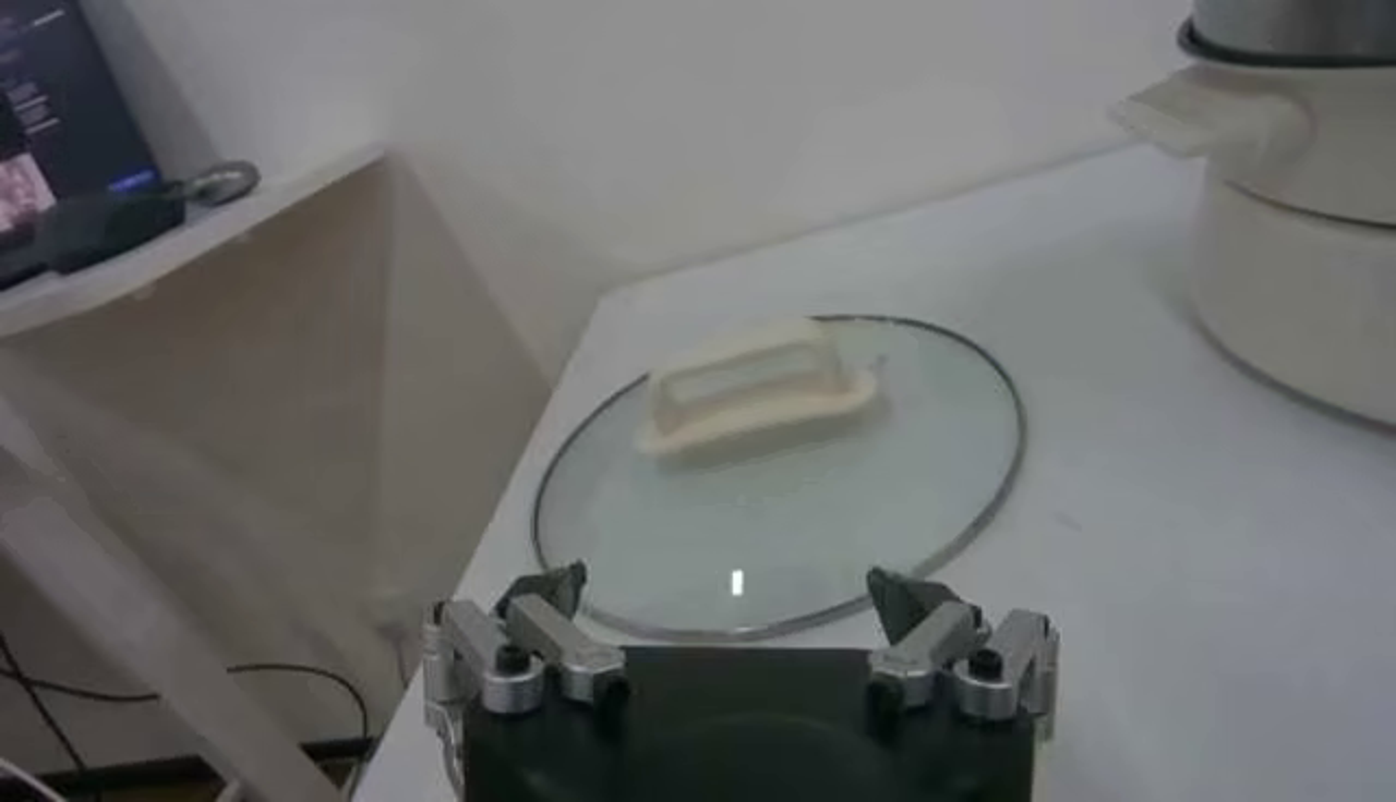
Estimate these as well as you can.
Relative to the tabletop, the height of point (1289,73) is 142 millimeters.
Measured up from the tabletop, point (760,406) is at 28 millimeters.
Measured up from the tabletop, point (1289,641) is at 0 millimeters.
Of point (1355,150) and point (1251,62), point (1251,62) is higher.
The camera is 234 millimeters above the tabletop.
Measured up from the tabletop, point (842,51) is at 140 millimeters.
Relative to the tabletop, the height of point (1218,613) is 0 millimeters.
